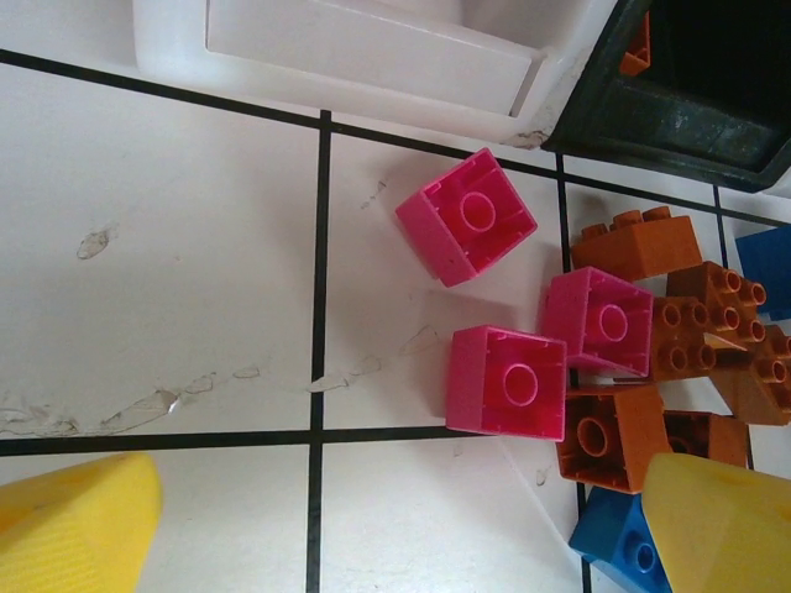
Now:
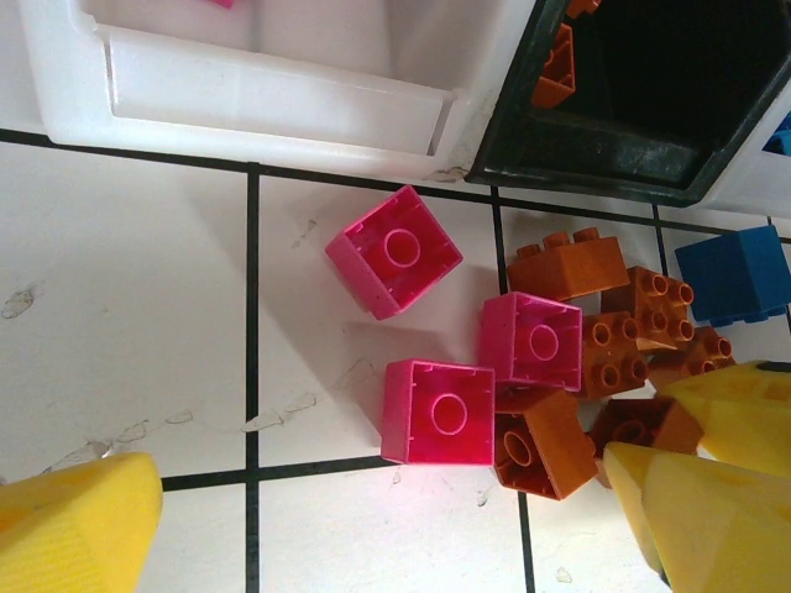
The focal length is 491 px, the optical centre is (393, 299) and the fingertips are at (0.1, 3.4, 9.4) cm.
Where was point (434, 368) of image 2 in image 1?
[507, 337]
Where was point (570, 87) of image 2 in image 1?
[645, 61]
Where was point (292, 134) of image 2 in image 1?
[378, 82]
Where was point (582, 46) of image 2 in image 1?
[651, 24]
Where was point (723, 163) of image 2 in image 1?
out of view
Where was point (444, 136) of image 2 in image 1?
[529, 96]
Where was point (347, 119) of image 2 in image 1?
[435, 71]
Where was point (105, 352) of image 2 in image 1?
[176, 301]
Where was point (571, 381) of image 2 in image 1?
[639, 365]
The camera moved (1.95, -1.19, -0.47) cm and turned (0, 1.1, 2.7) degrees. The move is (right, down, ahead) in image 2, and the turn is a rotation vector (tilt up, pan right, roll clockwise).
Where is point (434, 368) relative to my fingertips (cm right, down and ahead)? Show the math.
In image 1: (507, 337)
Lens distortion: small
Without the rotation = (507, 337) rotated by (0, -1.1, -2.7) degrees = (499, 332)
Parallax in x = 499 - 434 = 65 px
Pixels from centre = 499 - 393 = 106 px
Depth = (focal length × move right - pixels from centre × move ahead) / parallax = (491 × 1.95 - 106 × (-0.47)) / 65 = (957.45 - (-49.82)) / 65 = 1007.27 / 65 = 15.5 cm
Right of the camera = (x - centre x) × depth / focal length = (434 - 393) × 15.5 / 491 = 1.3 cm
Down from the camera = (y - centre y) × depth / focal length = (368 - 299) × 15.5 / 491 = 2.2 cm
From the fingertips = (right, down, depth) - fingertips = (1.3, 2.2, 15.5) - (0.1, 3.4, 9.4) = (1.2, -1.2, 6.1) cm
Between the fingers? no
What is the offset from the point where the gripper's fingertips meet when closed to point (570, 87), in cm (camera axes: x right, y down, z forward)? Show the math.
In image 1: (645, 61)
Lens distortion: small
Without the rotation = (645, 61) rotated by (0, -1.1, -2.7) degrees = (622, 52)
Parallax in x = 622 - 570 = 52 px
Pixels from centre = 622 - 393 = 229 px
Depth = (focal length × move right - pixels from centre × move ahead) / parallax = (491 × 1.95 - 229 × (-0.47)) / 52 = (957.45 - (-107.63)) / 52 = 1065.08 / 52 = 20.5 cm
Right of the camera = (x - centre x) × depth / focal length = (570 - 393) × 20.5 / 491 = 7.4 cm
Down from the camera = (y - centre y) × depth / focal length = (87 - 299) × 20.5 / 491 = -8.9 cm
From the fingertips = (right, down, depth) - fingertips = (7.4, -8.9, 20.5) - (0.1, 3.4, 9.4) = (7.3, -12.3, 11.1) cm
Between the fingers? no
